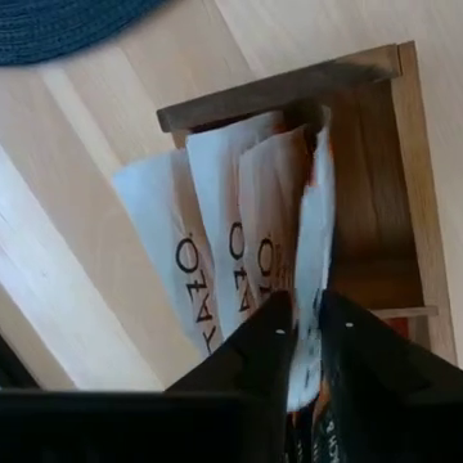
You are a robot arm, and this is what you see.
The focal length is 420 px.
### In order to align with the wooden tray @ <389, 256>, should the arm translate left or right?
right

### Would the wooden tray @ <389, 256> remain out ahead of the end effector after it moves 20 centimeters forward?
No

